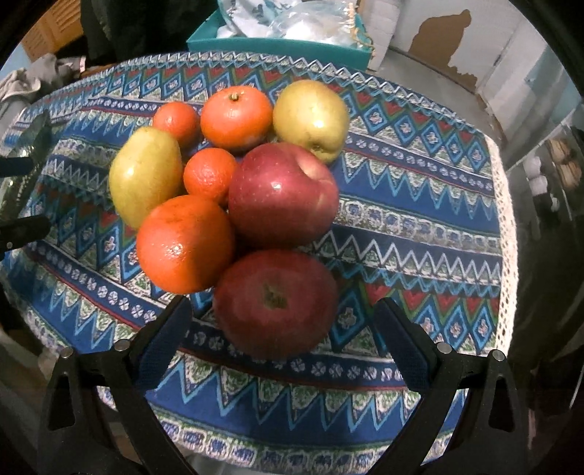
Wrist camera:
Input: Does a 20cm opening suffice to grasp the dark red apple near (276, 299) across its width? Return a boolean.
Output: true
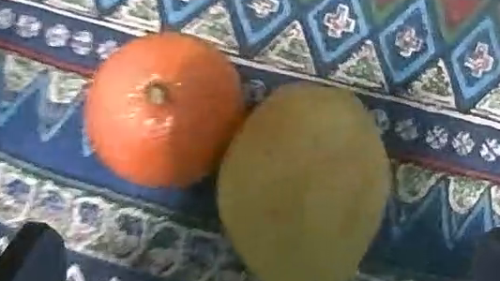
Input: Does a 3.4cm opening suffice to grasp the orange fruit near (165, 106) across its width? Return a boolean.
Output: false
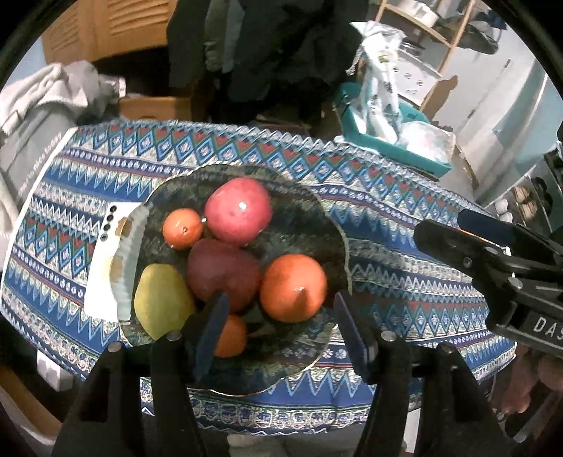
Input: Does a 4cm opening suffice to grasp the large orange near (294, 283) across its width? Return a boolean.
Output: false
